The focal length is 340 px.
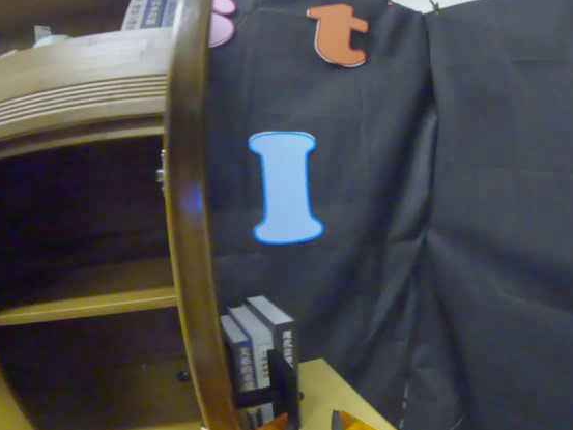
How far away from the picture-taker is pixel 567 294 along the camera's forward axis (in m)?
0.514

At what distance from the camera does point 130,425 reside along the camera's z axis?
1.464 feet

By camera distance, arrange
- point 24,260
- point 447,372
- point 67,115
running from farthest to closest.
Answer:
1. point 447,372
2. point 24,260
3. point 67,115

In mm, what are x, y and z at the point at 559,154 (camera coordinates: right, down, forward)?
(631, -206, 589)

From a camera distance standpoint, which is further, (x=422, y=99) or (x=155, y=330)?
(x=422, y=99)

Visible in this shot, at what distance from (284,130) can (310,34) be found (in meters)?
0.496

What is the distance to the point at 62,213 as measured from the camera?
60.7cm

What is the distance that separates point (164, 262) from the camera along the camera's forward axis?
587mm

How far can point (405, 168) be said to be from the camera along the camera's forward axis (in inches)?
38.18

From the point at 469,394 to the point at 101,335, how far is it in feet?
3.220

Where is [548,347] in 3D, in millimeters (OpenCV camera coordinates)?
(591, 301, 517)

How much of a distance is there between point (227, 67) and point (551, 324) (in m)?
1.168

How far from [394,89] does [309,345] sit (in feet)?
3.155

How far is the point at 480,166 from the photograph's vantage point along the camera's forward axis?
80.4 cm

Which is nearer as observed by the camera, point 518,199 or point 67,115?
point 67,115

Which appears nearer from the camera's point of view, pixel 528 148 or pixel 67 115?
pixel 67 115

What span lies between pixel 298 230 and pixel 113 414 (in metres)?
0.665

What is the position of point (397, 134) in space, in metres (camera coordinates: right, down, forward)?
(0.330, -0.293, 0.958)

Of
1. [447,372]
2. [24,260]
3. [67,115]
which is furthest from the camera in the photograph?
[447,372]

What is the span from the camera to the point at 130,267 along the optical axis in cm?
55.8

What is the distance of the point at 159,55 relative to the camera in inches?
14.02

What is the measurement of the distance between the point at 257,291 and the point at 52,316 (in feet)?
1.850

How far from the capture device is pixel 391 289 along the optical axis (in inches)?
36.14
